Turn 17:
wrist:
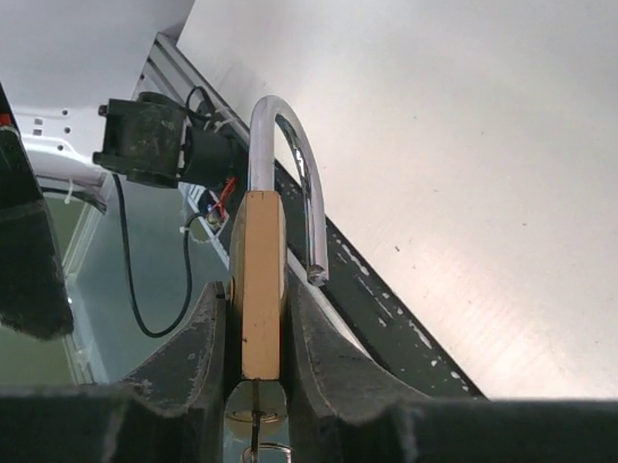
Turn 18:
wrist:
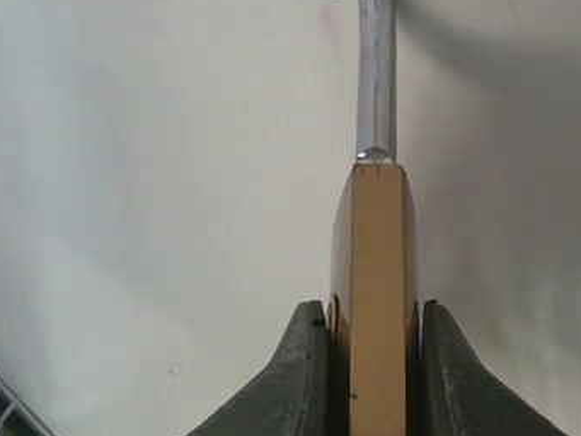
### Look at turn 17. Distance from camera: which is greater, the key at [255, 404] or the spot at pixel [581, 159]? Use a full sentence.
When the key at [255, 404] and the spot at pixel [581, 159] are compared by camera distance, the farther is the spot at pixel [581, 159].

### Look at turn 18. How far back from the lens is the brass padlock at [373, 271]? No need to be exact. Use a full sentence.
The camera's distance to the brass padlock at [373, 271] comes out to 115 mm.

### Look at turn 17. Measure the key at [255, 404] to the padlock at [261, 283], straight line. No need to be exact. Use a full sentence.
The real-world distance between the key at [255, 404] and the padlock at [261, 283] is approximately 27 mm.

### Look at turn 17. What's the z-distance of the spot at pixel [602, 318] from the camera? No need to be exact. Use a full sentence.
The depth of the spot at pixel [602, 318] is 298 mm.

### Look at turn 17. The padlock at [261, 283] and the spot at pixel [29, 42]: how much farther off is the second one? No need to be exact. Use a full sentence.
The depth gap between the padlock at [261, 283] and the farther spot at pixel [29, 42] is 546 mm.

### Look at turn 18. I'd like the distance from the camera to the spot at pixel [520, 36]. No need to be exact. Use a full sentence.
Along the camera's viewing axis, the spot at pixel [520, 36] is 134 mm out.

